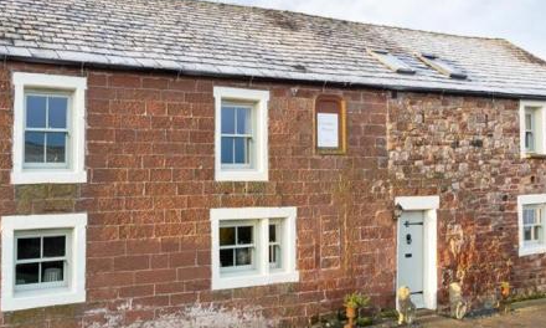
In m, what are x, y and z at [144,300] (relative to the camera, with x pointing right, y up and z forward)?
(-2.13, -2.25, 9.56)

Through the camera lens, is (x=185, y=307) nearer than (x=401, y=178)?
Yes

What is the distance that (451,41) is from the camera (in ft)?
57.6

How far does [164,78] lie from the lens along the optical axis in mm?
9922

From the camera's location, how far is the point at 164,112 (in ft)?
32.4

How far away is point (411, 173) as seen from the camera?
12.8m

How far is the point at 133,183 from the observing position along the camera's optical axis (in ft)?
31.3

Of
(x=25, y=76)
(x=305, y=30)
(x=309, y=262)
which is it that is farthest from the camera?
(x=305, y=30)

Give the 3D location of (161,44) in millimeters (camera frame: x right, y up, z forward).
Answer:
(-2077, 2238, 10698)

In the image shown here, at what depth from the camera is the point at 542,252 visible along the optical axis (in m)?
15.1

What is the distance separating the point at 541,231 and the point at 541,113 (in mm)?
2998

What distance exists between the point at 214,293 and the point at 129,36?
493 cm

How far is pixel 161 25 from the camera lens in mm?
11644

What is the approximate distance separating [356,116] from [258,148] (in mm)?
2394

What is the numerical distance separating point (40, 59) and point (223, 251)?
4638 mm

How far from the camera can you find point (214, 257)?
405 inches

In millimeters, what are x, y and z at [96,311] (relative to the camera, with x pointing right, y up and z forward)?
(-2812, -2336, 9113)

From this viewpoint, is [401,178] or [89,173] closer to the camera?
[89,173]

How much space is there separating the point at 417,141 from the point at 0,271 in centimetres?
873

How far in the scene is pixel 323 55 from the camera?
1284 centimetres

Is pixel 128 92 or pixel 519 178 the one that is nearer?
pixel 128 92

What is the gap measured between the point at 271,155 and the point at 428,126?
4.12 m

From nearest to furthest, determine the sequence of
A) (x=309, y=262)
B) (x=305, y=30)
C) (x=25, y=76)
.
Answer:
(x=25, y=76) → (x=309, y=262) → (x=305, y=30)
